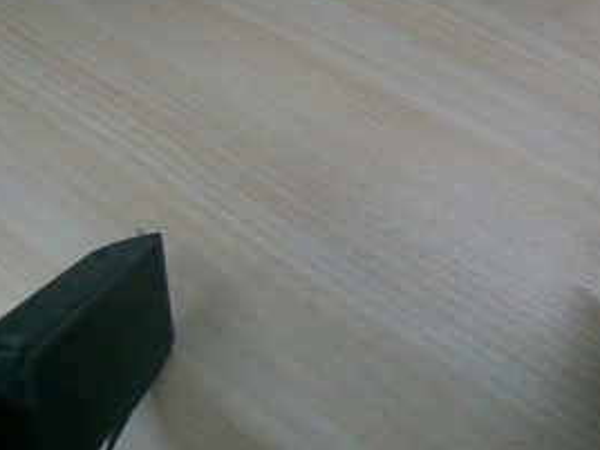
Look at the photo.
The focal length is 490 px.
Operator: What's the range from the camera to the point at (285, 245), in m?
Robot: 0.109 metres
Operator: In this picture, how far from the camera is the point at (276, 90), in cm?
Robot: 12.9 centimetres
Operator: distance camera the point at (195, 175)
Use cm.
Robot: 12.0 centimetres
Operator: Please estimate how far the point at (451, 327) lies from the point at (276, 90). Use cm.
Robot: 7.5 centimetres
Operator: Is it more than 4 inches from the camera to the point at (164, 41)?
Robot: Yes
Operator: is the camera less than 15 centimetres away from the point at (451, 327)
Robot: Yes
